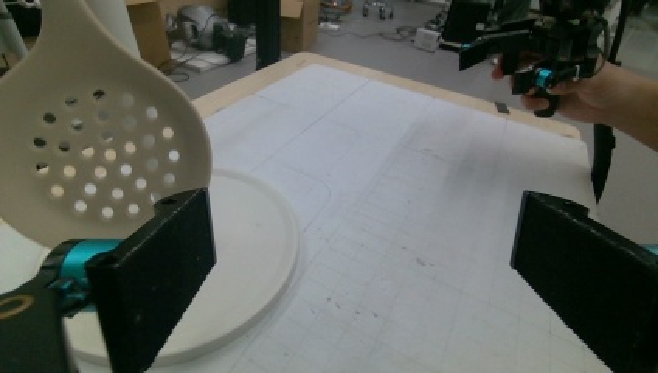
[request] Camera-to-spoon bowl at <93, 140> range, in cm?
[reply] ~17.3 cm.
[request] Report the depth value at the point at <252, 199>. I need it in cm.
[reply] ~34.2 cm.
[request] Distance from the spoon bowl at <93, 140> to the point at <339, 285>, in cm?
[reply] ~20.3 cm.
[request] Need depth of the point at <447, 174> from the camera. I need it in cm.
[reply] ~42.6 cm.
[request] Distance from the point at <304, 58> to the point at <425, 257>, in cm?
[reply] ~58.5 cm.
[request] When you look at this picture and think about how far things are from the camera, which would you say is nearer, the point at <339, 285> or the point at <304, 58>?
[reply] The point at <339, 285>.
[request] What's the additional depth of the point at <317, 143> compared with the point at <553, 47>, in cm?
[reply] ~11.3 cm.
